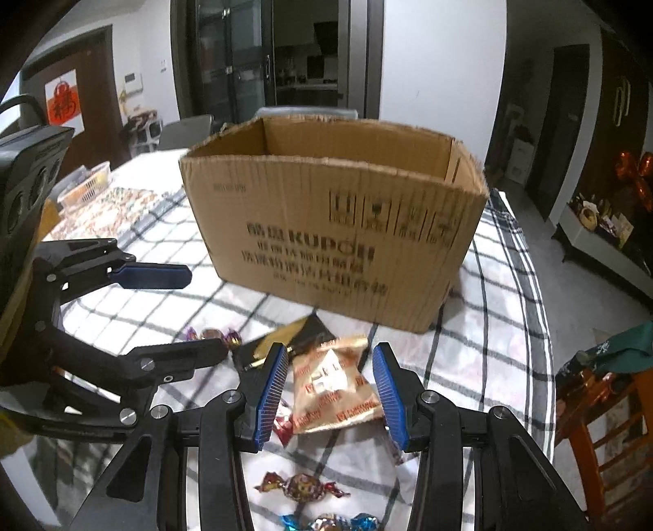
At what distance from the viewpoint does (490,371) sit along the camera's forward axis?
19.4cm

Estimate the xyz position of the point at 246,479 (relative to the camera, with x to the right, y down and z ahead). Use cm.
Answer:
(-6.3, 14.8, 13.7)

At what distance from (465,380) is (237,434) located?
202 millimetres

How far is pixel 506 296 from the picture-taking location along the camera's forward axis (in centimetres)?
25.5

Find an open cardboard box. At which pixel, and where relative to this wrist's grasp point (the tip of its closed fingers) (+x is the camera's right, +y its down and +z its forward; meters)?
(335, 229), offset (0.002, -0.071, 0.037)

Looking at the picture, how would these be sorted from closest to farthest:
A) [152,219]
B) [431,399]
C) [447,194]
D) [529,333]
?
[431,399] → [447,194] → [529,333] → [152,219]

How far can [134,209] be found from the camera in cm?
42.6

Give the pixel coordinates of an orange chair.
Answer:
(604, 409)

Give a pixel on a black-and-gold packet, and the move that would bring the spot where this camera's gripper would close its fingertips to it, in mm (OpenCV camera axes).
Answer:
[302,331], offset (-25, 6, 83)

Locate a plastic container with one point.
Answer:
(86, 186)

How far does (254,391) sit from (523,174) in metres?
3.645

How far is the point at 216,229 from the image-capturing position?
8.12 inches

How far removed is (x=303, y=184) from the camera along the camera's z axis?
147 mm

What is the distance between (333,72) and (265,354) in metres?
3.871

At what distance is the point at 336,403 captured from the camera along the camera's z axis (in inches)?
6.25

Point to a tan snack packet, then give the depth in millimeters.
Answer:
(335, 384), 164 millimeters

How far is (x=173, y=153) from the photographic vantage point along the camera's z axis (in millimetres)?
723

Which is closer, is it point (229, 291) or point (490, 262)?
point (229, 291)

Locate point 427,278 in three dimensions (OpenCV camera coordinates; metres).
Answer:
(0.069, -0.002, 0.170)

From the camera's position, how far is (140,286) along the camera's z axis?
0.440ft

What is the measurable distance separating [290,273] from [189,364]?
0.425 ft

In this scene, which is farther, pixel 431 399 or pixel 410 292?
pixel 410 292
